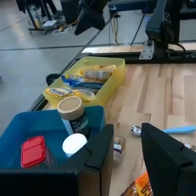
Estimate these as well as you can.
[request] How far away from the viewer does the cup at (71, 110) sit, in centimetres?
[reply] approx. 39.2 centimetres
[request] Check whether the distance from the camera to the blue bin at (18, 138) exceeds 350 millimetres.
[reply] yep
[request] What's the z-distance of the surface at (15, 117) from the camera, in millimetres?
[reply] approx. 495 millimetres
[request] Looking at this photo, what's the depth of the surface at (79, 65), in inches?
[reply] approx. 27.6 inches
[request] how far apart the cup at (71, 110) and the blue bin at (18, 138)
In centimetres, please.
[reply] approx. 20.7 centimetres
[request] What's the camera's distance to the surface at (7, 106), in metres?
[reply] approx. 2.338 metres
